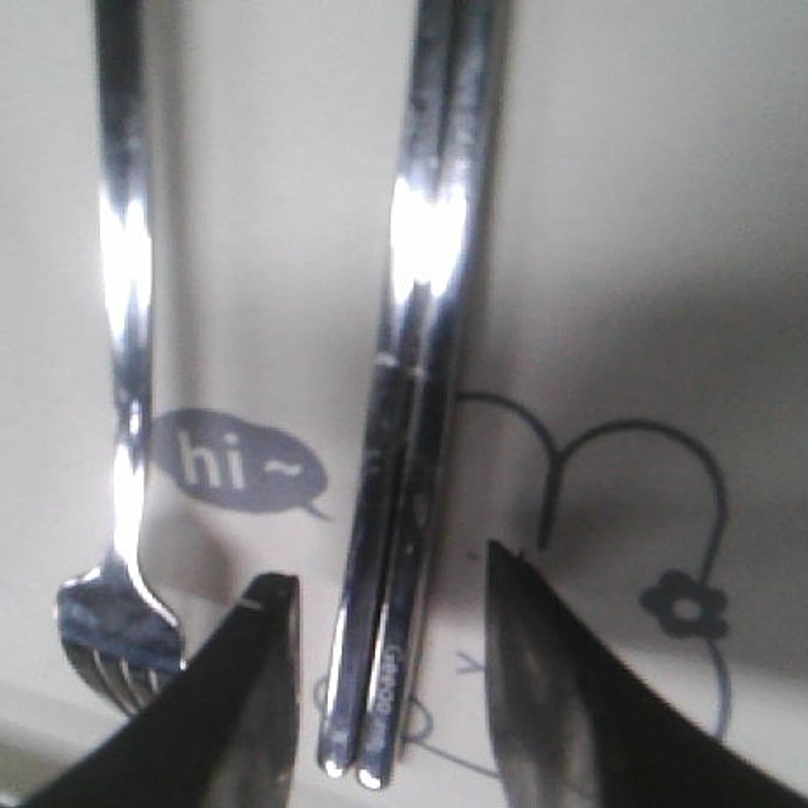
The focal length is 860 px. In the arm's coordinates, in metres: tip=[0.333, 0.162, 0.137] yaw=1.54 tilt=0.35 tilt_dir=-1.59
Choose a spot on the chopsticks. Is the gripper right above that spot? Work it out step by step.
Chopsticks: at (412, 386)
Where the gripper would land: (443, 564)
Offset right in the image ≈ -0.004 m
Offset up in the image ≈ 0.030 m
Image right, in the arm's axes = (cos(yaw), sin(yaw)) = (cos(1.54), sin(1.54)) = (0.031, 1.000)
Image up, in the arm's axes = (-sin(yaw), cos(yaw)) = (-1.000, 0.031)
Move = offset right · image right + offset up · image up = -0.004 · (0.031, 1.000) + 0.030 · (-1.000, 0.031) = (-0.030, -0.003) m
New position = tip + move = (0.333, 0.162) + (-0.030, -0.003) = (0.303, 0.159) m
Distance to move = √((-0.030)² + (-0.003)²) = 0.030 m
Lined up (within 0.02 m)? 0.030 ≥ 0.02, so no
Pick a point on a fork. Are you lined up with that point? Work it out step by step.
Fork: at (123, 351)
Where the gripper would land: (443, 564)
Offset right in the image ≈ -0.050 m
Offset up in the image ≈ 0.031 m
Image right, in the arm's axes = (cos(yaw), sin(yaw)) = (cos(1.54), sin(1.54)) = (0.031, 1.000)
Image up, in the arm's axes = (-sin(yaw), cos(yaw)) = (-1.000, 0.031)
Move = offset right · image right + offset up · image up = -0.050 · (0.031, 1.000) + 0.031 · (-1.000, 0.031) = (-0.033, -0.049) m
New position = tip + move = (0.333, 0.162) + (-0.033, -0.049) = (0.300, 0.113) m
Distance to move = √((-0.033)² + (-0.049)²) = 0.059 m
Lined up (within 0.02 m)? 0.059 ≥ 0.02, so no
